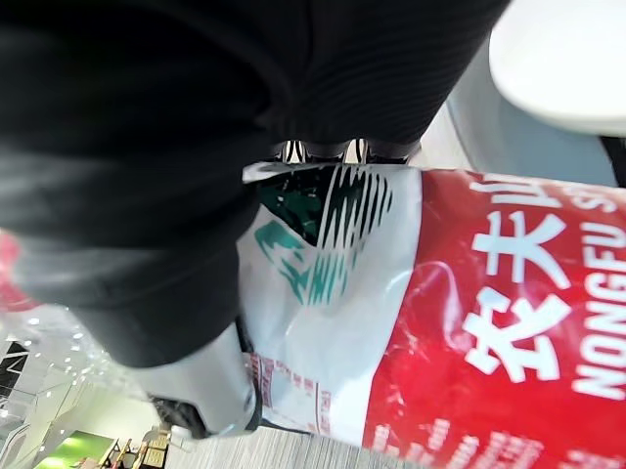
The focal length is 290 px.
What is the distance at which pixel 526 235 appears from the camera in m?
0.07

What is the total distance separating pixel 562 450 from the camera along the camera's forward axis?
0.203 ft

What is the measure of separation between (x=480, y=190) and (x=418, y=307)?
0.04 m

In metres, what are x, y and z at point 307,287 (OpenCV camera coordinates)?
(0.001, 0.010, 0.075)

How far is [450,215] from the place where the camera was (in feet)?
0.24

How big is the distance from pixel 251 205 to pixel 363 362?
0.149ft

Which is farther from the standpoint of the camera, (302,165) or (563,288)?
(302,165)

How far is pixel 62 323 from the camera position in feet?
0.30

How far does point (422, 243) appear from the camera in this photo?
0.233 ft

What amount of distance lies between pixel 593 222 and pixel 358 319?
5.8 centimetres

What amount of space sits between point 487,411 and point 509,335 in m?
0.02

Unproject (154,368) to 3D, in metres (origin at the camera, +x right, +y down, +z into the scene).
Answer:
(-0.033, 0.027, 0.065)

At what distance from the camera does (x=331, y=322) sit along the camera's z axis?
2.88 inches

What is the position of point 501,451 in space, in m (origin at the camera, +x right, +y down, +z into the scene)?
(0.045, 0.046, 0.066)

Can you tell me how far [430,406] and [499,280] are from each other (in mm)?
33

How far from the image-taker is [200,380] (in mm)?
68

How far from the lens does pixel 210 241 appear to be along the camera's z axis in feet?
0.18

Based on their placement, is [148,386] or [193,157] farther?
[148,386]

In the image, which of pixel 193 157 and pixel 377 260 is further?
pixel 377 260

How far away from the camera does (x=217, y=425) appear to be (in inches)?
3.15

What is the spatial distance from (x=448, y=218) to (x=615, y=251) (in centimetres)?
3.4
